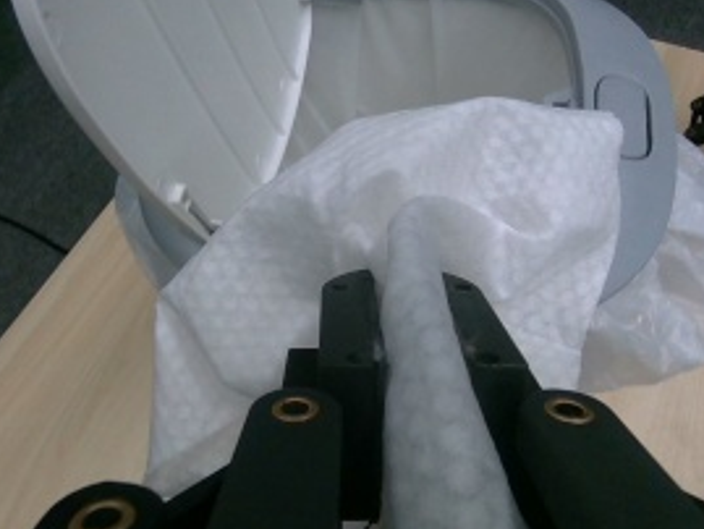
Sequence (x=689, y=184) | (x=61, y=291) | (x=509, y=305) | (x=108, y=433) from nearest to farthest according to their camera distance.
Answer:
(x=509, y=305) < (x=689, y=184) < (x=108, y=433) < (x=61, y=291)

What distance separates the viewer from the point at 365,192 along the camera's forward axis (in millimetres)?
146

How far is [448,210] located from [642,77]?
14.9 centimetres

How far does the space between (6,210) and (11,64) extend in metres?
0.549

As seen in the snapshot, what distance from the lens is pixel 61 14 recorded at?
0.134 metres

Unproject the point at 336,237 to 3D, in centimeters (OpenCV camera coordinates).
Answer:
(-0.4, -0.7, 14.5)

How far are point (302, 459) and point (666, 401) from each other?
0.421 meters

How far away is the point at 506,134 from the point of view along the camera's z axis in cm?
15.1

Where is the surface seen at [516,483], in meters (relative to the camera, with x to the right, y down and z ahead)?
(0.021, 0.027, 0.071)

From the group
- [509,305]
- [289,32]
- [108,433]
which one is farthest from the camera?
[108,433]

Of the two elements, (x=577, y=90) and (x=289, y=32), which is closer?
(x=577, y=90)

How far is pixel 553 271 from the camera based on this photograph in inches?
5.69

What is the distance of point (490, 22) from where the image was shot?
0.926 ft

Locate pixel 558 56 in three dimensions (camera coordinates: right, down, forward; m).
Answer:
(0.093, -0.093, 0.258)

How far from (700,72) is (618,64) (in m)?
0.390

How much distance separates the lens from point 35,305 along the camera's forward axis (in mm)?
494

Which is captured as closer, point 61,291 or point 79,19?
point 79,19

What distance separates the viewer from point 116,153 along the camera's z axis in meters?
0.154

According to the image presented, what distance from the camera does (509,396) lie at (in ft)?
0.255

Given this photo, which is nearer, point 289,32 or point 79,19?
point 79,19

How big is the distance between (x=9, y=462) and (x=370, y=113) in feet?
1.240

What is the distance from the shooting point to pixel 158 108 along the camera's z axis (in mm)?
176

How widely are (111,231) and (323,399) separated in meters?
0.503
